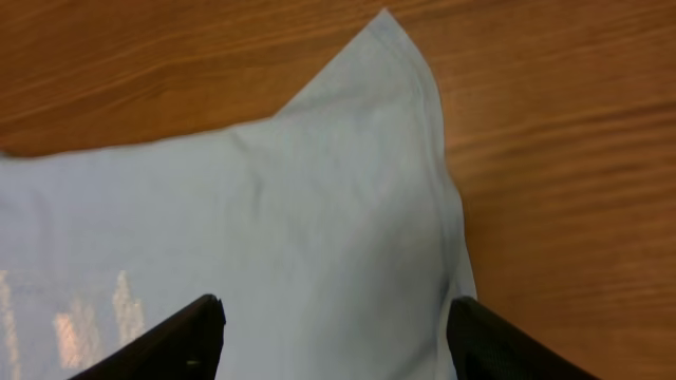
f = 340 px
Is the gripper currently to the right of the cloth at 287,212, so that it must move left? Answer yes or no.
yes
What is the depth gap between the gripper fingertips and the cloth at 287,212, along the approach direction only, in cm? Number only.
14.5
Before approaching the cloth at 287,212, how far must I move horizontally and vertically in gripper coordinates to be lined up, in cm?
3.5 left and 4.7 down
